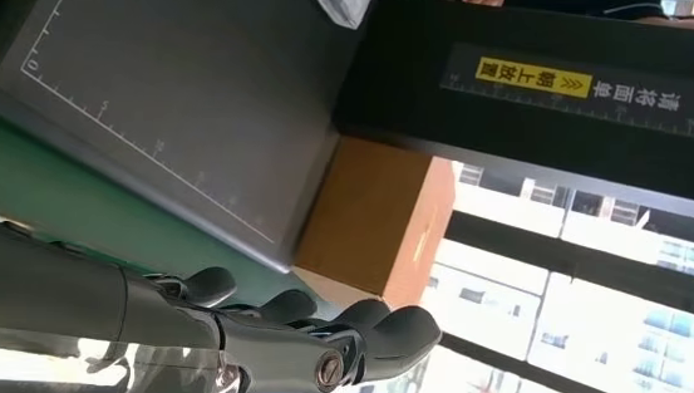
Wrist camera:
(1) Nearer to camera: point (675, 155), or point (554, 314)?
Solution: point (675, 155)
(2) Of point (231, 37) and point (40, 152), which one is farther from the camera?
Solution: point (231, 37)
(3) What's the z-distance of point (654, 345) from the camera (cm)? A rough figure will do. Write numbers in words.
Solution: two hundred seventy-nine centimetres
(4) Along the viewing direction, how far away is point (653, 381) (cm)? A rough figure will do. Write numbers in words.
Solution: two hundred seventy-four centimetres
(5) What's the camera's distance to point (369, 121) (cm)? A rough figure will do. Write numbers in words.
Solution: forty-nine centimetres
